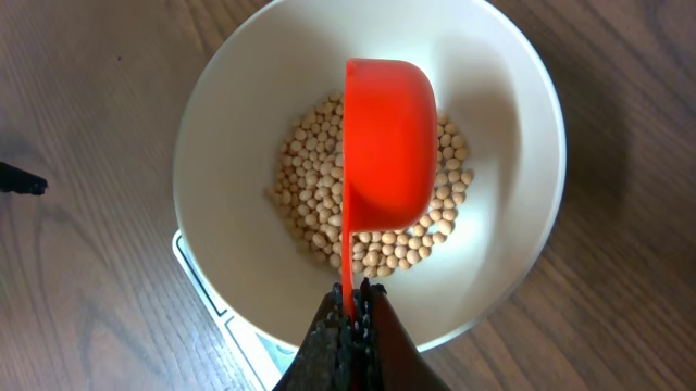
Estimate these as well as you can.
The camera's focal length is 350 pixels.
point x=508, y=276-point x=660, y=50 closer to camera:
Point x=508, y=276
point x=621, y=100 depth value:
8 inches
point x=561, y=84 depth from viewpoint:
9 inches
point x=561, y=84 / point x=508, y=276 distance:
6 inches
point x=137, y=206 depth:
12 inches
